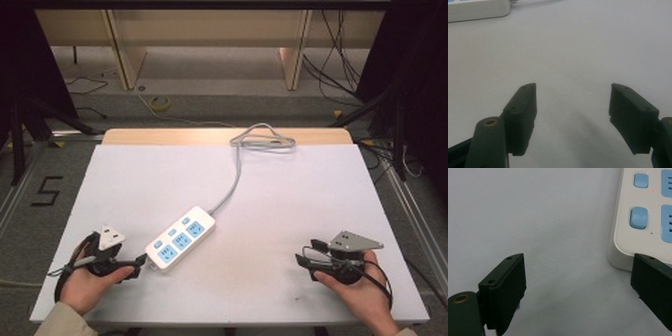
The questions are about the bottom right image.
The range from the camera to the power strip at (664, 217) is 0.11 meters.
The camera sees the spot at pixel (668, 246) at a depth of 0.10 meters.
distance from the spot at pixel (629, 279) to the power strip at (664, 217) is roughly 0.05 meters
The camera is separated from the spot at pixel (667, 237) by 0.10 meters.
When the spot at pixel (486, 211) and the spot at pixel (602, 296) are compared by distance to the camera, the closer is the spot at pixel (602, 296).
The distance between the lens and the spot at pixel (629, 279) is 0.12 meters.
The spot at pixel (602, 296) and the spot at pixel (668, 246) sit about 0.06 meters from each other.
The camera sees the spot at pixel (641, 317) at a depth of 0.11 meters.
